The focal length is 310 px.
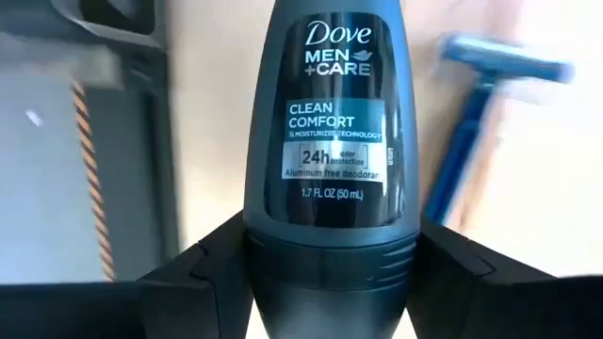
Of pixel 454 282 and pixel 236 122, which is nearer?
pixel 454 282

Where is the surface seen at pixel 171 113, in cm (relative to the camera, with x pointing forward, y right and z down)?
(13.9, -5.8, -2.5)

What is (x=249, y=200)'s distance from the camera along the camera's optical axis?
0.252ft

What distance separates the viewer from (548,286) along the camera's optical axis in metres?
0.044

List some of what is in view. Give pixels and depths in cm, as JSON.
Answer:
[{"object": "dark grey Dove deodorant bottle", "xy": [333, 122], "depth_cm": 6.6}]

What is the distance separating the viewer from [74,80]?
135 mm

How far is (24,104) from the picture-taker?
143 mm

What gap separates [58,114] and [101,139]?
0.075 ft

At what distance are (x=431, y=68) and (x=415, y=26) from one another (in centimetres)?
1.7

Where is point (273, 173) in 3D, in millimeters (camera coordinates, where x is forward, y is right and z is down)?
(71, -6, 1)

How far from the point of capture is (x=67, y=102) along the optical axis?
0.456 feet

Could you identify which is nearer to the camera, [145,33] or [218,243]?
[218,243]

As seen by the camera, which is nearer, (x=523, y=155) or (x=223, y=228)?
(x=223, y=228)

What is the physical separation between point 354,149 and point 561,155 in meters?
0.114

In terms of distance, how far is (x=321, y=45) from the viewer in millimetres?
67

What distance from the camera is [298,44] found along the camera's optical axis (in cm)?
6.9

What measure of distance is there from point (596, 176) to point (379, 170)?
0.401ft

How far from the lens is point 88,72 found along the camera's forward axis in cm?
13.3
